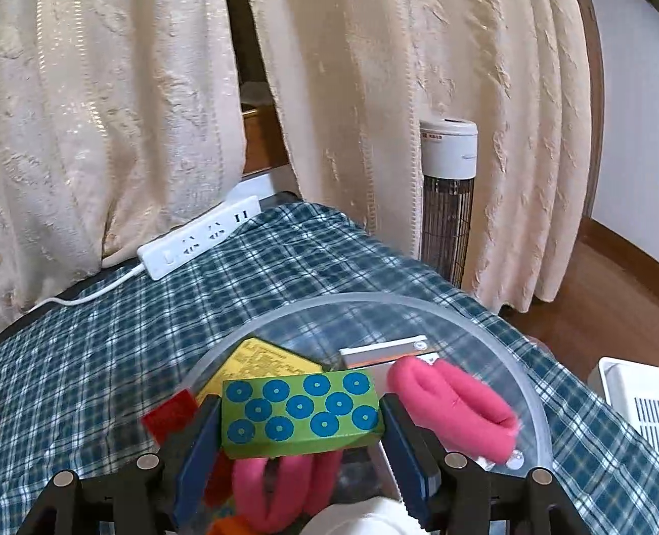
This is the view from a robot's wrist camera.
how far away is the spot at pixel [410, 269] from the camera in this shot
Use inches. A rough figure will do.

12 in

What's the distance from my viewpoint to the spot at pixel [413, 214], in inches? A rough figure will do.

20 in

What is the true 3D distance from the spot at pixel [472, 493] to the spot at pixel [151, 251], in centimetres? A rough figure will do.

40 cm

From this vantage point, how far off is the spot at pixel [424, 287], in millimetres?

281 mm

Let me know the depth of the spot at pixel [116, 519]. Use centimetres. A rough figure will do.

4 cm

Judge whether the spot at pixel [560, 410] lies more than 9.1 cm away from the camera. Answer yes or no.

Yes

